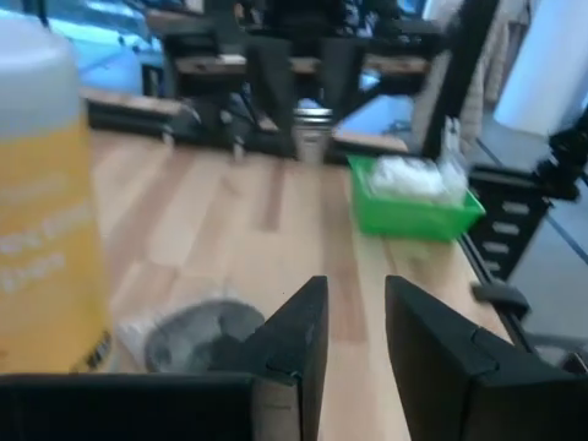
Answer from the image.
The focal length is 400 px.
How far away from the viewer does the packet @ (195, 333) sit? I need it in inches. Return JSON.
Answer:
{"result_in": 12.0}
If you measured from the camera, would point (428, 192) or point (11, 107) be closer? Return JSON.
Answer:
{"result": "point (11, 107)"}
Would you say point (506, 107) or point (112, 38) is farther from the camera? Return JSON.
Answer:
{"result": "point (112, 38)"}
Tell me how far into the scene point (306, 201) sits, measured from the camera. I need it in inches. Return JSON.
Answer:
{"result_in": 21.1}
Which lies at the greater depth: point (9, 150) or point (556, 44)? Return JSON.
Answer:
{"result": "point (556, 44)"}
Measure point (11, 107) to the packet @ (195, 333), straight line. I need it in inches. Return JSON.
Answer:
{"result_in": 7.8}
What is the direct line distance between point (9, 150) and point (112, 38)? I need it in inches. Return JSON.
Answer:
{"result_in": 196.5}
